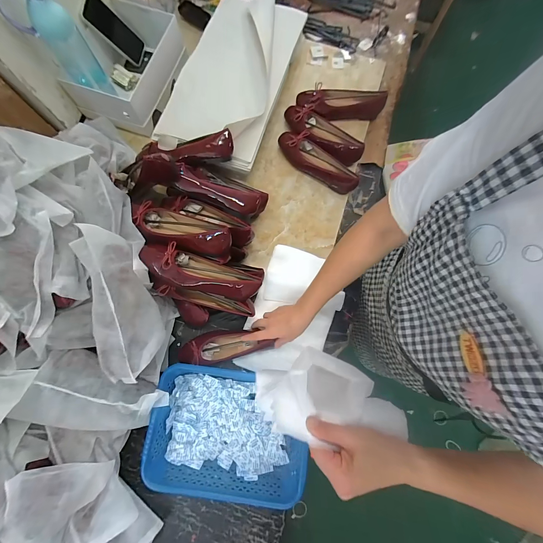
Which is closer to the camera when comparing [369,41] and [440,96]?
[369,41]

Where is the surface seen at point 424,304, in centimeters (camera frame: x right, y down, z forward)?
(17.9, 3.9, 30.6)

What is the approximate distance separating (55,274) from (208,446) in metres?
0.48

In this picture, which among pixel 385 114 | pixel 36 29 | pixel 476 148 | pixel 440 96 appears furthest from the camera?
pixel 440 96

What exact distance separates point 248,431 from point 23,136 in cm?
75.5

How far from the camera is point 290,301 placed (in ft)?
2.03

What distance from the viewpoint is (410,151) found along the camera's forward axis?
100.4cm

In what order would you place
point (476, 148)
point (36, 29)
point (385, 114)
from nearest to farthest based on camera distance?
point (476, 148)
point (36, 29)
point (385, 114)

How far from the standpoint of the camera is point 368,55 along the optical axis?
2.809 feet

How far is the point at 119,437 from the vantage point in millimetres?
558

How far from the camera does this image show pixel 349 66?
836 mm

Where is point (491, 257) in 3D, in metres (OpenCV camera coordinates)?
(0.186, -0.012, 0.220)

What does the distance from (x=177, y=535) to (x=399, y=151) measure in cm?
132.7

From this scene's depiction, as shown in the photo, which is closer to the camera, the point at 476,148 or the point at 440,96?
the point at 476,148

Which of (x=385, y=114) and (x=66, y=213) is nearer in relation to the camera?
(x=66, y=213)

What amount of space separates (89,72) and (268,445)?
101.3cm

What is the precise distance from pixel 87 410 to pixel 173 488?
23.1 cm

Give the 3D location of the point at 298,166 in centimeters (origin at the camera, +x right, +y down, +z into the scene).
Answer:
(7.6, -29.8, 74.2)

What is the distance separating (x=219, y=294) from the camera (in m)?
0.59

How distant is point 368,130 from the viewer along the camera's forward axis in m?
0.80

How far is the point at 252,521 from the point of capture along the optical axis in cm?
57.6

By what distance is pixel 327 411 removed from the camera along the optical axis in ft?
1.10

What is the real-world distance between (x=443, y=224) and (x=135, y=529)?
779 millimetres
